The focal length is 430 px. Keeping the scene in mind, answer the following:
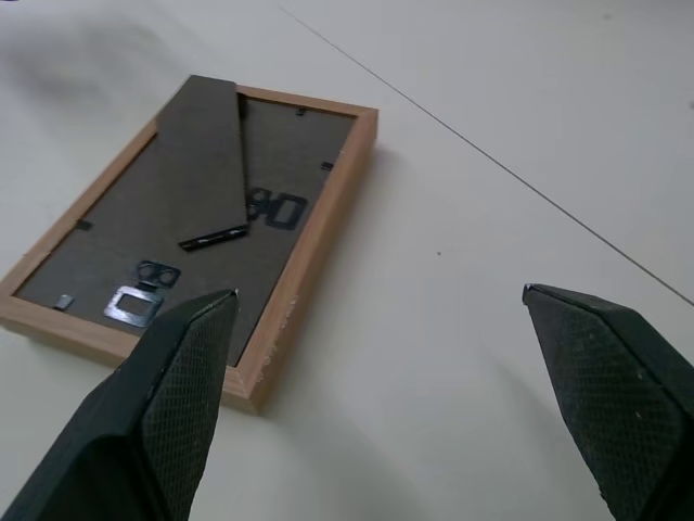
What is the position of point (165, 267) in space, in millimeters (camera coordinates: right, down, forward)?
(-71, 3, 172)

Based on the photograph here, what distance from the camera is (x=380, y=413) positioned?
0.498ft

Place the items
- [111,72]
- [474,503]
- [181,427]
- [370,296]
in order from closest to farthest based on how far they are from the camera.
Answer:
[181,427]
[474,503]
[370,296]
[111,72]

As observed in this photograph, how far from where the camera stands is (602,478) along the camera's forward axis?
71 mm

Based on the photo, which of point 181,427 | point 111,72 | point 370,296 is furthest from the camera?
point 111,72

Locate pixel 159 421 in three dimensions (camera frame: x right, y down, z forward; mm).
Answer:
(-26, 23, 61)

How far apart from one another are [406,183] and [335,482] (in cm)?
14.4

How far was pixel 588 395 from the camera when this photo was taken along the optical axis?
7.7 cm

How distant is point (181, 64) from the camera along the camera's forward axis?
0.311m

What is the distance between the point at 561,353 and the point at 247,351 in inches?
3.88

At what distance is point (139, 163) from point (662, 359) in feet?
0.714

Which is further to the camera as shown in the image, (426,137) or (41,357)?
(426,137)

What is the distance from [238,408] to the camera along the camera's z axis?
0.500 feet

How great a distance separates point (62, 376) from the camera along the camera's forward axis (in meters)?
0.168

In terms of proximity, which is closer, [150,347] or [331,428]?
[150,347]

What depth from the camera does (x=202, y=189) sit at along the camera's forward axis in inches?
7.66

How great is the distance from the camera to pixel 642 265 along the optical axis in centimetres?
18.7

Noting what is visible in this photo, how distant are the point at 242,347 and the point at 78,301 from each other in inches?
2.79

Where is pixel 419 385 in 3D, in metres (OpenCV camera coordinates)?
(0.028, 0.046, 0.156)

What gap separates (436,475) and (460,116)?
197 mm

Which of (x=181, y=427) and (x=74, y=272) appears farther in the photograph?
(x=74, y=272)

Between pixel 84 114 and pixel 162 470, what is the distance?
289 millimetres

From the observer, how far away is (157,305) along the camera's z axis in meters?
0.162
